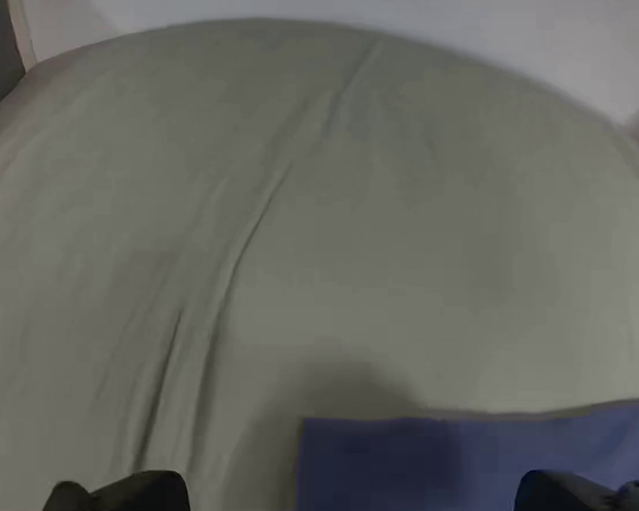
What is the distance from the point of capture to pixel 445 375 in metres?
0.12

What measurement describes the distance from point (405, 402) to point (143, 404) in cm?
10.4

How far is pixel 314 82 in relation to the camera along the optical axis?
28.4 cm

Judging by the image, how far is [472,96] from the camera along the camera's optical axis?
0.32 meters

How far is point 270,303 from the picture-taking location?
139mm

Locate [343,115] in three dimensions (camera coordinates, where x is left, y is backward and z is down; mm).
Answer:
(-17, -247, -112)

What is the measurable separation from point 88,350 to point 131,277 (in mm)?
40

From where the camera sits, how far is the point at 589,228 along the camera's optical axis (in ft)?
0.67

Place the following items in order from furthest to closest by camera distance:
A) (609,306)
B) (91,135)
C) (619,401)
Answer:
(91,135) → (609,306) → (619,401)

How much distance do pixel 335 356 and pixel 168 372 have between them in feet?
0.22

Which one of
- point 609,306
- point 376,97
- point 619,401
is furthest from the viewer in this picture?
point 376,97

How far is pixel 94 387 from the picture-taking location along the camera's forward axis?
10.9 cm

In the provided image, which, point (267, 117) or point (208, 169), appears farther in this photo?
point (267, 117)

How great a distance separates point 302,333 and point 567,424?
13.4 centimetres

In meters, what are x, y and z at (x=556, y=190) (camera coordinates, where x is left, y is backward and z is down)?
(-0.194, -0.228, -0.066)

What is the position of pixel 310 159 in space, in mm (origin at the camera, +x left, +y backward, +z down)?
(6, -205, -61)

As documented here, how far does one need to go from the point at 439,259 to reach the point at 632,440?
0.15 m

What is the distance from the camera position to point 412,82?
31.5 cm

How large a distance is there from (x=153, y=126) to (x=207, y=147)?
0.209 feet

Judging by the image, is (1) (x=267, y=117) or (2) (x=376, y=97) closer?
(1) (x=267, y=117)

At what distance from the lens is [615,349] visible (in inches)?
5.36

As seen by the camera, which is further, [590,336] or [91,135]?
[91,135]

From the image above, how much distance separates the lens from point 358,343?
130 millimetres
